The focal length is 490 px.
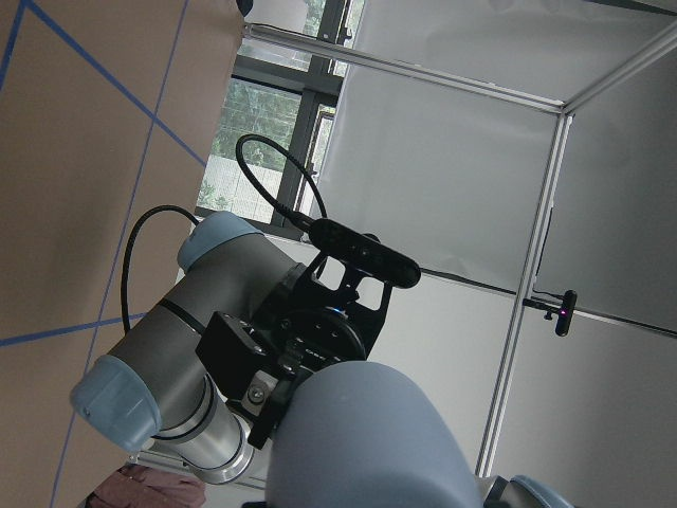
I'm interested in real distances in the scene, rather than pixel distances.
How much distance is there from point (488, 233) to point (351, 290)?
233.3 centimetres

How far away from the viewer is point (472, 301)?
95.13 inches

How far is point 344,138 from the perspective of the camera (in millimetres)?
2586

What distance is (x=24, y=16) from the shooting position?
0.530 m

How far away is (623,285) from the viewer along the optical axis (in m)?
2.576

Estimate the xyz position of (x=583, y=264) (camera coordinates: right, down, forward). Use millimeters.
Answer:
(1287, 42, 2581)

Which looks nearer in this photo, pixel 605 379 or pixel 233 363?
pixel 233 363

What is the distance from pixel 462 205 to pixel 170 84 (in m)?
1.898

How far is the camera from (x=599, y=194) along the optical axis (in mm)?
2600

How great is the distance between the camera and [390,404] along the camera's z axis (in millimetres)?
166

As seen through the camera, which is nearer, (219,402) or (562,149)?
(219,402)

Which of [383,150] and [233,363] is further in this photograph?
[383,150]

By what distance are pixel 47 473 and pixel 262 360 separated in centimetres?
82.2

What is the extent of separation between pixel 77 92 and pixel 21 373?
0.400 metres

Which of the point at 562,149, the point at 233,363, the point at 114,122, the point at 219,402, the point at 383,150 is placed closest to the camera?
the point at 233,363

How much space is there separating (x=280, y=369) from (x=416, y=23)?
2807 millimetres

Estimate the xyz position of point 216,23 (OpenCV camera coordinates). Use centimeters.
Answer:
(-27.6, -52.5, 110.8)

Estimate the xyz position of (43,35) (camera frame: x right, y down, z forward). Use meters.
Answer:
(-0.342, -0.256, 0.567)

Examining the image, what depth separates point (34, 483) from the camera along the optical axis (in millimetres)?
806

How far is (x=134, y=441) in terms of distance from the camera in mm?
400

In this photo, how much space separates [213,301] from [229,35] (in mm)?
980

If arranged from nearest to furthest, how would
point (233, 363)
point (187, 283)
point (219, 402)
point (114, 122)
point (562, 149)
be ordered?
point (233, 363)
point (187, 283)
point (219, 402)
point (114, 122)
point (562, 149)

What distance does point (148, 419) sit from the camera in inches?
15.87
